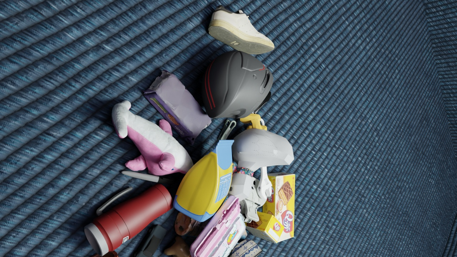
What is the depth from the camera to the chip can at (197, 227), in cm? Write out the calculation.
Edge pixels: (175, 220), (245, 238)
True span across the view ≈ 21.4 cm
Apparent span = √((245 - 175)² + (238 - 220)²) = 72 px
Focal length ≈ 330 px
Distance from the camera = focal length × true span / apparent span = 330 × 21.4 / 72 = 98.1 cm
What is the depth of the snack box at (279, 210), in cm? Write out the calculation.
Edge pixels: (280, 172), (278, 241)
True span across the view ≈ 24.5 cm
Apparent span = √((280 - 278)² + (241 - 172)²) = 69 px
Distance from the camera = focal length × true span / apparent span = 330 × 24.5 / 69 = 117.2 cm
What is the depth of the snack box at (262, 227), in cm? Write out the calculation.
Edge pixels: (246, 223), (280, 235)
True span across the view ≈ 12.0 cm
Apparent span = √((280 - 246)² + (235 - 223)²) = 36 px
Distance from the camera = focal length × true span / apparent span = 330 × 12.0 / 36 = 110.0 cm
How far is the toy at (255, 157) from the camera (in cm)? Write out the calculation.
Edge pixels: (260, 116), (261, 198)
True span across the view ≈ 24.8 cm
Apparent span = √((261 - 260)² + (198 - 116)²) = 82 px
Distance from the camera = focal length × true span / apparent span = 330 × 24.8 / 82 = 99.8 cm
